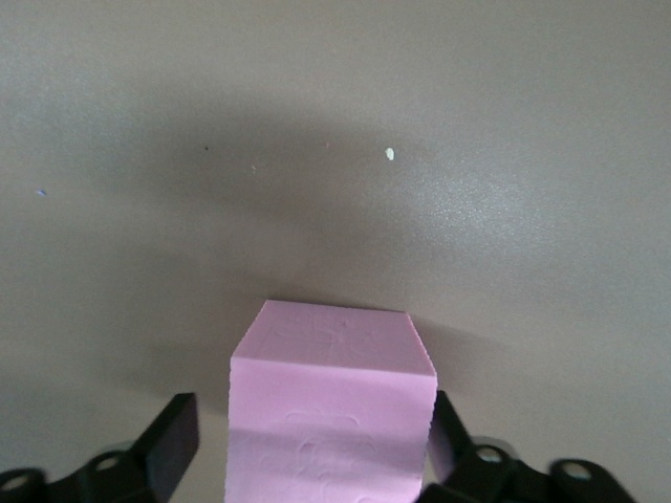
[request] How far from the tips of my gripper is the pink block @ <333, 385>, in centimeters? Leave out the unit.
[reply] 4.9
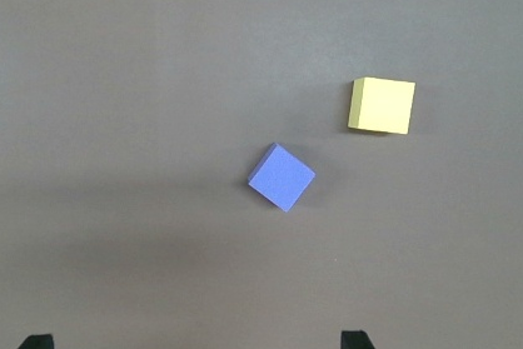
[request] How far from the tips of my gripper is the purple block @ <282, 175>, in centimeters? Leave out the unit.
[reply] 43.6
